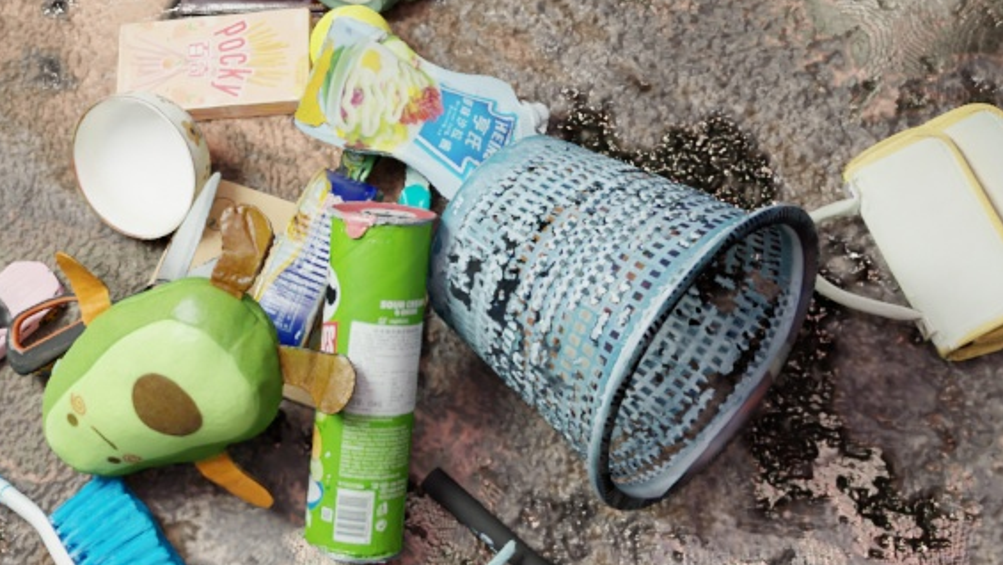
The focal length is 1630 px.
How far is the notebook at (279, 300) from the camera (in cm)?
122.5
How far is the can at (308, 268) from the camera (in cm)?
118.5
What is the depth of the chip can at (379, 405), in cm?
109.5
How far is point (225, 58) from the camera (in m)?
1.291
